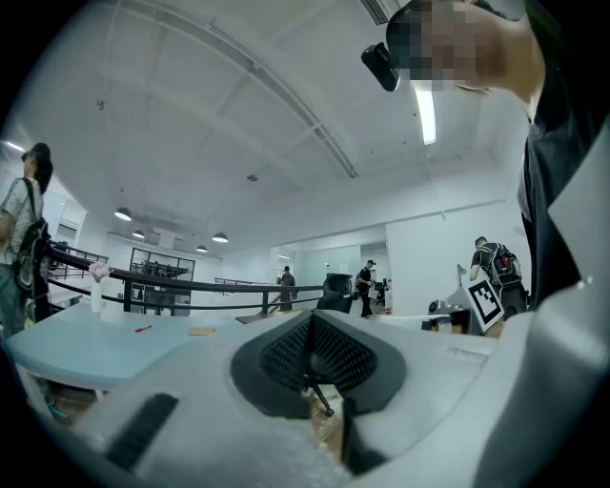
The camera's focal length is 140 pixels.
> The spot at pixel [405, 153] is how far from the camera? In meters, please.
Roughly 2.37 m.
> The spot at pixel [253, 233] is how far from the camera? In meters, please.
Roughly 5.07 m.
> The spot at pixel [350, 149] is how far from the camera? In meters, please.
Roughly 2.43 m.
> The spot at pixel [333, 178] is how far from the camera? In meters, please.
Roughly 3.59 m.
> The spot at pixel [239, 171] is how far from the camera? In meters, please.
Roughly 3.25 m.
